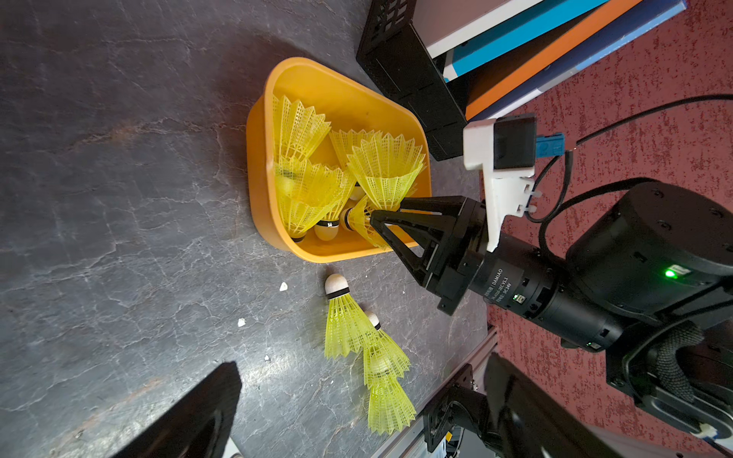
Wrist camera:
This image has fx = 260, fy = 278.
(1) What move, in m along the camera axes (x right, y down, z forward), would bring the gripper's fingertips exactly to the neon yellow-green shuttlecock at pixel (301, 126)?
Solution: (-0.054, -0.134, 0.132)
